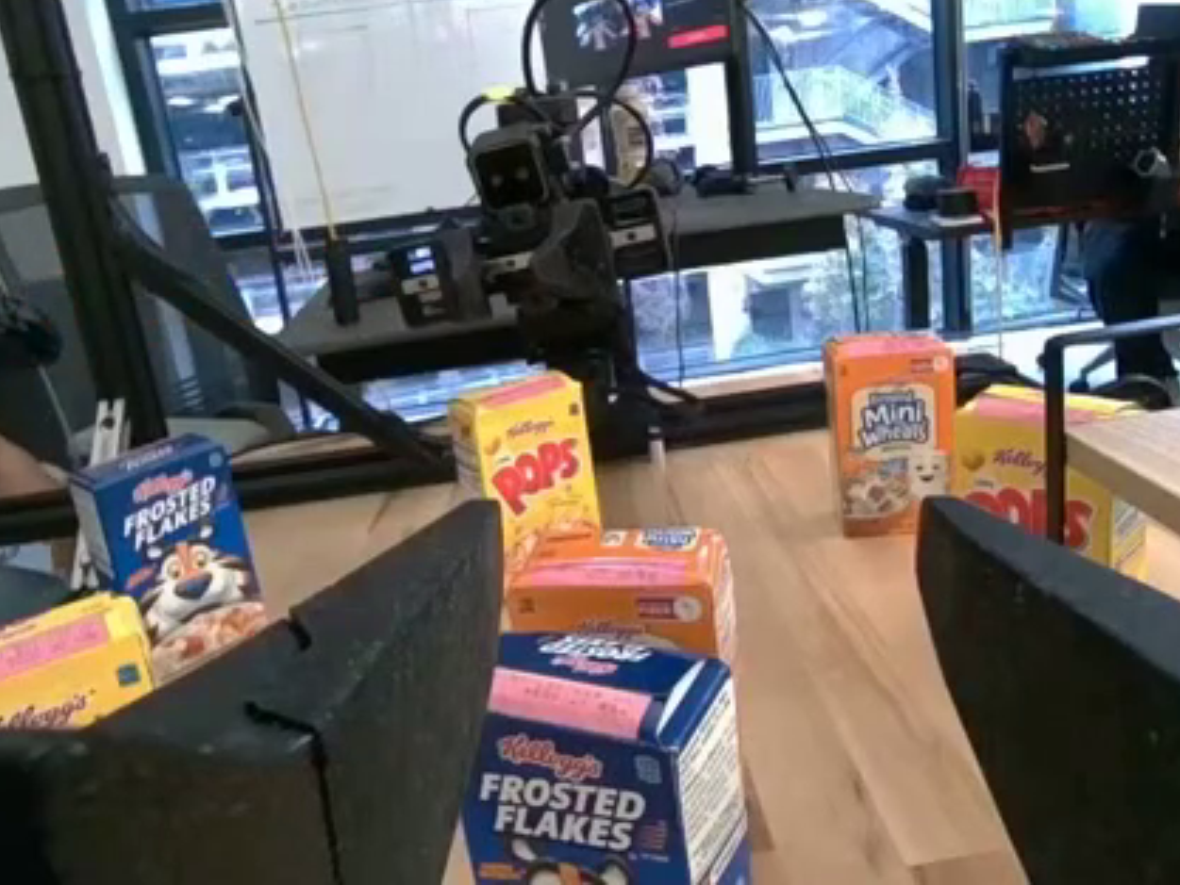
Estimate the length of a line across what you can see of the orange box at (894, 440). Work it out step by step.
True size ≈ 12.8 cm
Edge pixels: (886, 336), (902, 533)
Size in pixels = √((902 − 886)² + (533 − 336)²) = 198 px
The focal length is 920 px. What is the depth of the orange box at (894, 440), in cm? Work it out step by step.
Distance from the camera = focal length × true size ÷ size in pixels = 920 × 12.8 ÷ 198 = 59.5 cm
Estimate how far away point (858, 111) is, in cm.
350.5
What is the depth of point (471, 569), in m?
0.09
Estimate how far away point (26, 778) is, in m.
0.04
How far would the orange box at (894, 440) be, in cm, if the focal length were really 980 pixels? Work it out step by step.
Distance from the camera = focal length × true size ÷ size in pixels = 980 × 12.8 ÷ 198 = 63.4 cm
